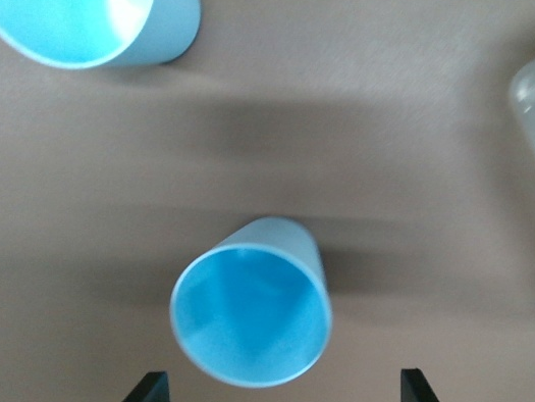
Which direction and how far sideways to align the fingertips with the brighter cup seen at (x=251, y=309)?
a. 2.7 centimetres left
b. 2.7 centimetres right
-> a
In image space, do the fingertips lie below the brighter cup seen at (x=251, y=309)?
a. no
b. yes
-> b
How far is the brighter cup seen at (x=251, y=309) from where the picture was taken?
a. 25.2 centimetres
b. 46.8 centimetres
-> a
